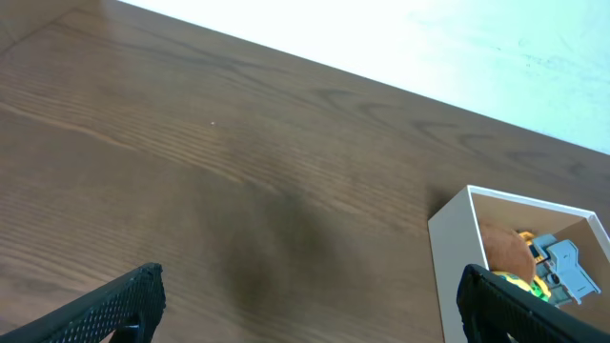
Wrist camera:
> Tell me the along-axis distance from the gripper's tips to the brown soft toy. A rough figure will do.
21 cm
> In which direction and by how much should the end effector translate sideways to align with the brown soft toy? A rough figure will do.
24 cm right
